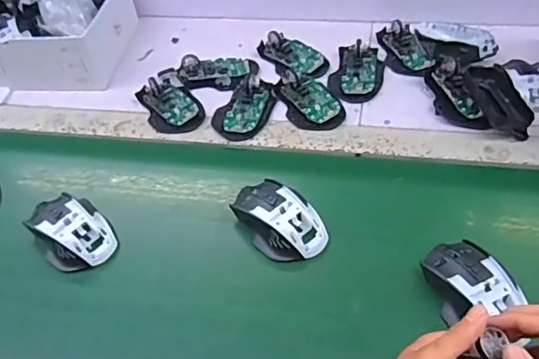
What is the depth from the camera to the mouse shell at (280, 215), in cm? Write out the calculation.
Opposite edges: (259, 183), (308, 260)
Real span across the line of sight ≈ 9.9 cm
Apparent span = √((308 − 259)² + (260 − 183)²) = 91 px
Focal length ≈ 510 px
Depth = focal length × real span / apparent span = 510 × 9.9 / 91 = 55.5 cm
